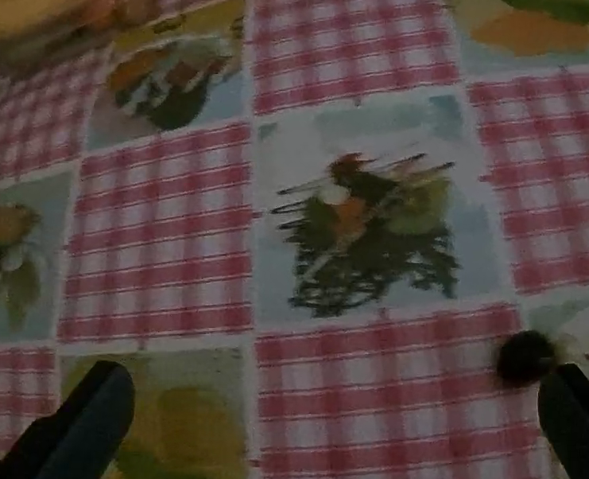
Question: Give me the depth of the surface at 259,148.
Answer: 27.1 cm

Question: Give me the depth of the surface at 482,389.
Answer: 19.5 cm

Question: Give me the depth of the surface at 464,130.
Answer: 24.3 cm

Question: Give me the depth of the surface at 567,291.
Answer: 19.9 cm

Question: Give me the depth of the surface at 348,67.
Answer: 27.6 cm

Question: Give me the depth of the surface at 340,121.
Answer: 26.4 cm

